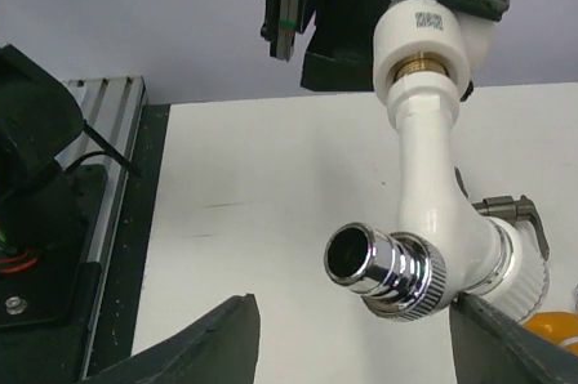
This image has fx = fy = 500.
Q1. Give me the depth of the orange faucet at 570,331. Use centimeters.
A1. It's 34.6 cm away.

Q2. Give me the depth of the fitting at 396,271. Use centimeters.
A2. It's 12.7 cm away.

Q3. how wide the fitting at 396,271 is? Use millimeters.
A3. Best guess: 22 mm.

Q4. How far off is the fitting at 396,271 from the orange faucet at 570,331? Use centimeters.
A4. Roughly 26.3 cm.

